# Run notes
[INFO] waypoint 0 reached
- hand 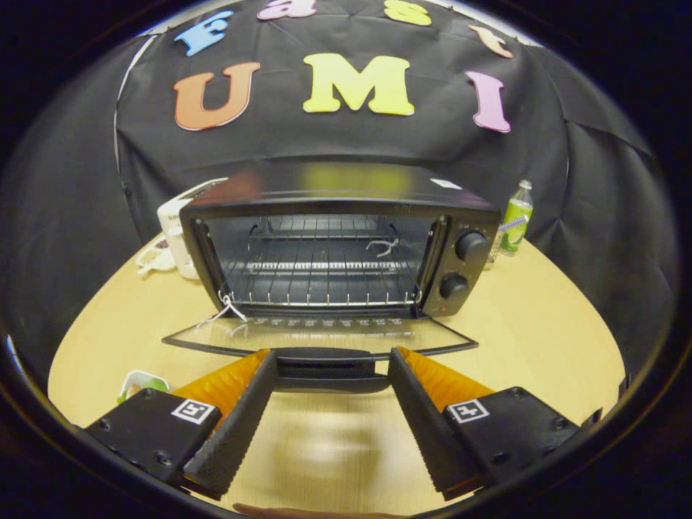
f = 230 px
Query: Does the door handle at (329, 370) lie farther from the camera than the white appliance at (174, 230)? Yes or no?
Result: No
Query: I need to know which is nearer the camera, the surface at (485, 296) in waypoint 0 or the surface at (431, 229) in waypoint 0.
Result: The surface at (431, 229) in waypoint 0
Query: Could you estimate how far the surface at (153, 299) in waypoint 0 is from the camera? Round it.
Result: Approximately 31 centimeters
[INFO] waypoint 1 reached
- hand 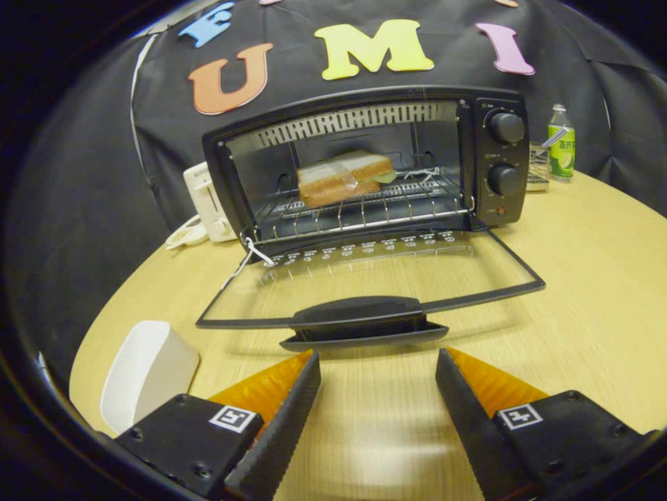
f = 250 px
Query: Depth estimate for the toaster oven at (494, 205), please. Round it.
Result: Approximately 22 centimeters
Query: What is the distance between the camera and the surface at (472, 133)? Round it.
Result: Approximately 18 centimeters
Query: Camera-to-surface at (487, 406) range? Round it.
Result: Approximately 6 centimeters
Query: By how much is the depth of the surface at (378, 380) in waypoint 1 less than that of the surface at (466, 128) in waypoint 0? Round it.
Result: 40 centimeters
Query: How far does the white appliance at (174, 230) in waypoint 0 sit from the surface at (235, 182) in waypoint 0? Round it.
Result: Approximately 15 centimeters
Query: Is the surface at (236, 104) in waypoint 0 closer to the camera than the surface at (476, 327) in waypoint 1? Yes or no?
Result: No
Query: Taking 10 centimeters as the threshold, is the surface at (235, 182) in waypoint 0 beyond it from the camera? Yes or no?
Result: Yes
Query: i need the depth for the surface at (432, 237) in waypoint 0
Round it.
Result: Approximately 22 centimeters
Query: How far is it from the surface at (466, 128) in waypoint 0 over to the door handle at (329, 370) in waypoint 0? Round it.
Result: Approximately 78 centimeters
